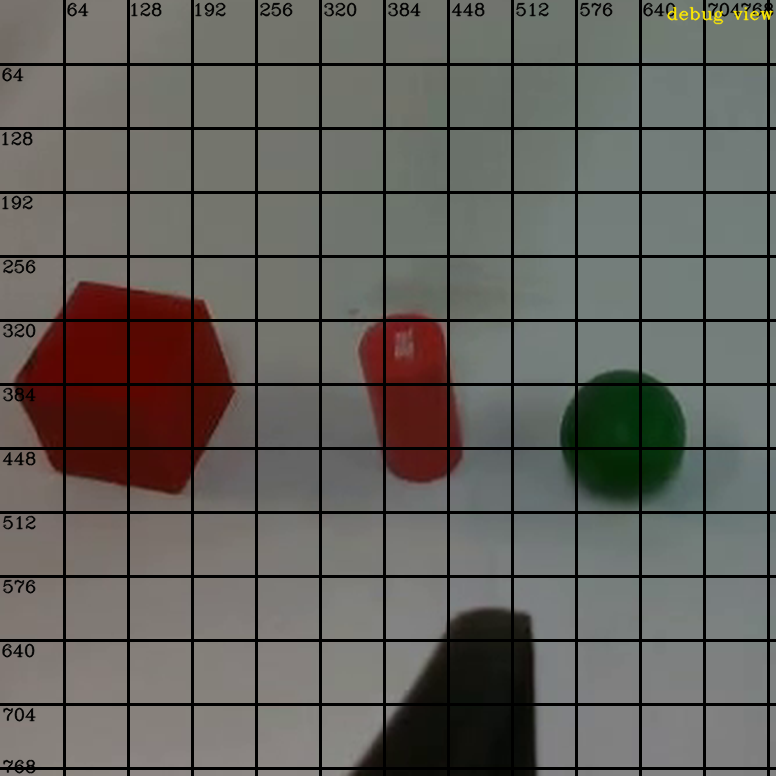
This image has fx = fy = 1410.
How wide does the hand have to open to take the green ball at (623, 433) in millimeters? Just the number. 43
